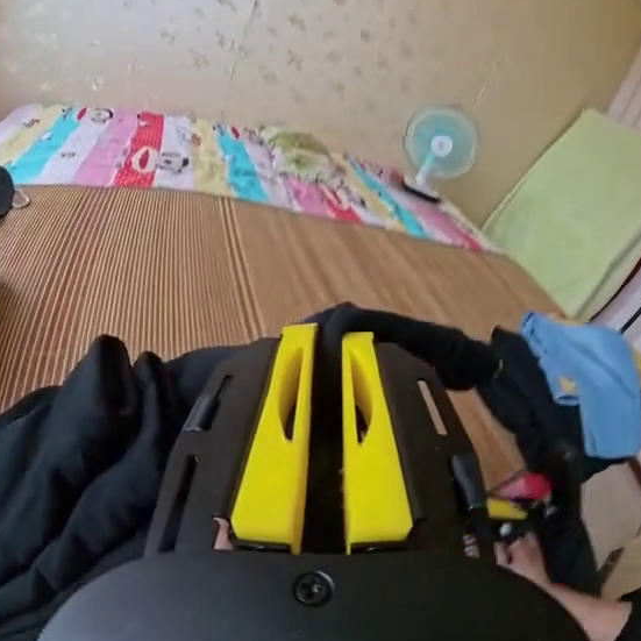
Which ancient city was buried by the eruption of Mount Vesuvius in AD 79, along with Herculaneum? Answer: The Roman city of Pompeii was buried by that eruption.
Estimate depth: the bed seen at (149, 253). Round it. Tell me briefly. Answer: It's roughly 0.62 m from the lens.
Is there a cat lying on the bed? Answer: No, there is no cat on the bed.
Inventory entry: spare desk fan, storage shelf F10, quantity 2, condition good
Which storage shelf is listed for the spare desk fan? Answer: The spare desk fan is listed on storage shelf F10.
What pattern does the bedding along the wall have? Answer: It has wide, colourful stripes with cartoon pictures on them.
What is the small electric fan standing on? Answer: The fan is standing on the colourful bedding at the far side of the bed.
